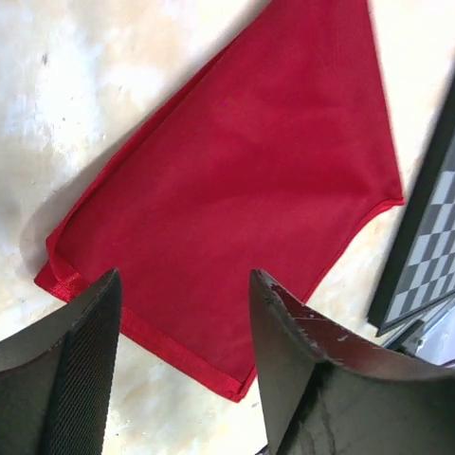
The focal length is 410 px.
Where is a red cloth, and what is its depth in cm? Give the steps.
Pixel: (250, 179)
Edge pixels: (129, 336), (373, 38)
Size in pixels = sqrt((373 - 129)^2 + (336 - 38)^2) = 385 px
Real size: about 24.1 cm
Distance = focal length * real size / size in pixels = 410 * 24.1 / 385 = 25.7 cm
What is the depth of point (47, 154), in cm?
16.3
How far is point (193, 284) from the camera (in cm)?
24.7
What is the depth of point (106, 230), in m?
0.191
